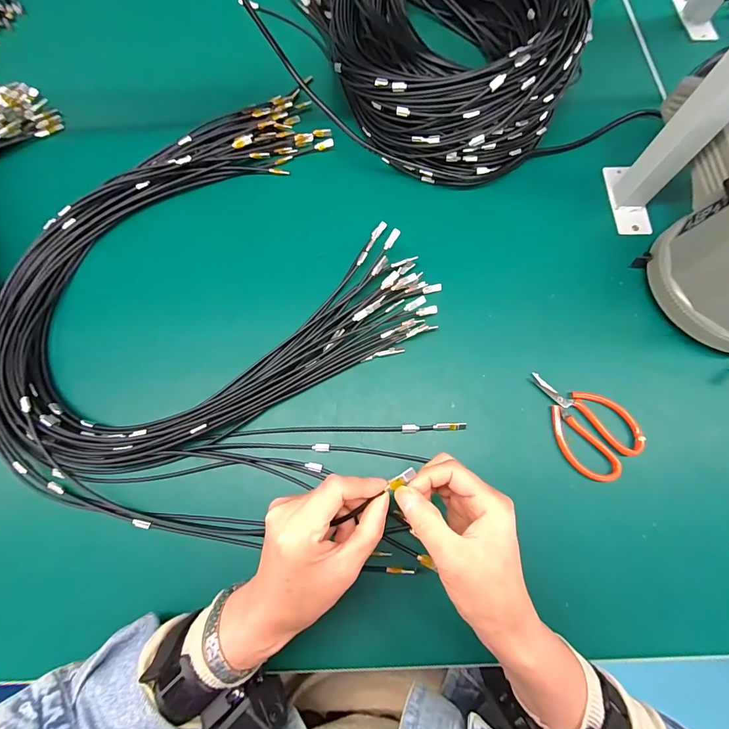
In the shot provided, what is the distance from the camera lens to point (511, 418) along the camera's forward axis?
14.52 inches

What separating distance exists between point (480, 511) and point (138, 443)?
317 millimetres

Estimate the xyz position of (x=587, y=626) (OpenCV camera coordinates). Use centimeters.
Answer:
(19.1, 22.3, 31.9)

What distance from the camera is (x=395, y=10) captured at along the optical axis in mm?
427

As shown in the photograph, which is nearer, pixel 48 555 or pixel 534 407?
pixel 534 407

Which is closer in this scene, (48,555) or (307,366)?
(307,366)

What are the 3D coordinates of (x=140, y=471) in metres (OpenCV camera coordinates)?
(-0.220, 0.104, 0.370)

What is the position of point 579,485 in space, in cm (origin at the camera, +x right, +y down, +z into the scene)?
(20.5, 11.4, 34.7)

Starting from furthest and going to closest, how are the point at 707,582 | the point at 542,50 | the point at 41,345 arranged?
the point at 41,345, the point at 542,50, the point at 707,582

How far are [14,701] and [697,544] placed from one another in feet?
1.832

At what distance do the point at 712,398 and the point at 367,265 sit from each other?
1.271ft

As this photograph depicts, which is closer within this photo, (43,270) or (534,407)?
(534,407)

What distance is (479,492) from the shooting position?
0.810ft

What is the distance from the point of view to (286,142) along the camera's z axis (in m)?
0.474

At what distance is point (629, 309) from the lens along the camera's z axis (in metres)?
0.395

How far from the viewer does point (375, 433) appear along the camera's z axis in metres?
0.373

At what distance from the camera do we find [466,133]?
40.0 centimetres

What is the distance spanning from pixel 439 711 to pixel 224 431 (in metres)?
0.280

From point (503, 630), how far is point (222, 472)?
27.3 centimetres

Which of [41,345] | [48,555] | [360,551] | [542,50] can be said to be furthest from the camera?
[48,555]

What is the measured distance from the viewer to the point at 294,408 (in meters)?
0.383

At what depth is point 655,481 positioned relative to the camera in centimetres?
34.7

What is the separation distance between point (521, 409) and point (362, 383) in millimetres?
164
